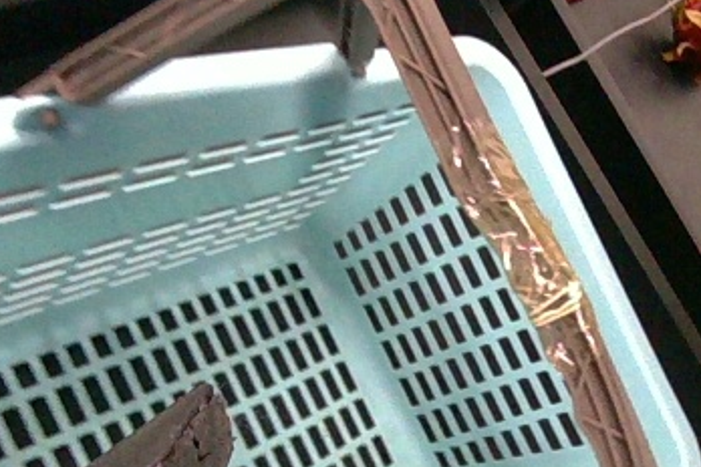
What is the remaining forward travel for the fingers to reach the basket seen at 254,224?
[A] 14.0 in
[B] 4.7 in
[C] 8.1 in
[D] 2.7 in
A
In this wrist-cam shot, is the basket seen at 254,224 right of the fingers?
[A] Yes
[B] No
B
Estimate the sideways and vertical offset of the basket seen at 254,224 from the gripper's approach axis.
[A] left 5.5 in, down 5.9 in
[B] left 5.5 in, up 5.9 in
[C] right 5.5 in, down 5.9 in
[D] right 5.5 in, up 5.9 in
A
